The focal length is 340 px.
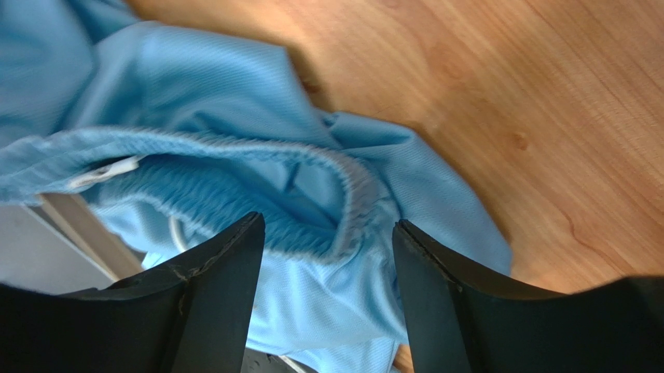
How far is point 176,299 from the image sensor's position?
0.069 meters

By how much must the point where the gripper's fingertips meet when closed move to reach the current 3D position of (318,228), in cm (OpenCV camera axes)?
(-0.5, 0.7, 3.7)

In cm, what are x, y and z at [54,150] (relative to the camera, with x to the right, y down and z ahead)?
(-13.7, -1.7, 16.5)

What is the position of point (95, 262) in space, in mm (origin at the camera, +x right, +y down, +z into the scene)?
(-283, 95, 403)

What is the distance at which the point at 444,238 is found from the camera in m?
0.177

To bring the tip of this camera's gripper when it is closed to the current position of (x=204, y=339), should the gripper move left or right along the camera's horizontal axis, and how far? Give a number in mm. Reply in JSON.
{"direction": "left", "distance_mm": 30}

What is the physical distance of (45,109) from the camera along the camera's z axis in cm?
18.4

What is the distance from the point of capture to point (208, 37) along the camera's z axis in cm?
16.9

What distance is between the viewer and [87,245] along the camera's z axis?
38.7cm

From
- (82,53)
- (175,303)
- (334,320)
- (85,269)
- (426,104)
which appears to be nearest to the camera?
(175,303)

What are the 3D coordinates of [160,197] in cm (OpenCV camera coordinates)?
(-8.8, 0.6, 17.6)

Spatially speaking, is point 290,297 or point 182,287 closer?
point 182,287

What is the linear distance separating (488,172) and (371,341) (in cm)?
16.9

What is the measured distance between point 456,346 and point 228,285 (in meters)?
0.066

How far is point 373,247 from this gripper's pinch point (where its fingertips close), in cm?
5.1

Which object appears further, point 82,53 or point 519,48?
point 82,53

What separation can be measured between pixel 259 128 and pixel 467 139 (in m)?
0.106

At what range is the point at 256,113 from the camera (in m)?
0.176

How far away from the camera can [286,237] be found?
0.596 feet

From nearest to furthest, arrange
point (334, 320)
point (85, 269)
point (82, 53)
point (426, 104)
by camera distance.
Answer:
point (426, 104) → point (82, 53) → point (334, 320) → point (85, 269)

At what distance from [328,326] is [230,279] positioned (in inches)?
6.19

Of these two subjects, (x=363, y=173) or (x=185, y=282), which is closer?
(x=185, y=282)

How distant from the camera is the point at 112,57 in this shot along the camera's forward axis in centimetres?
17.9

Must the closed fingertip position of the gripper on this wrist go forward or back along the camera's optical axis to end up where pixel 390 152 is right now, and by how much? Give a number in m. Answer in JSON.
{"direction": "forward", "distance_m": 0.024}

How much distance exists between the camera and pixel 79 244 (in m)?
0.395

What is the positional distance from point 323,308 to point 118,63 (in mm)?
194

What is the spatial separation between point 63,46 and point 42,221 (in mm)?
322
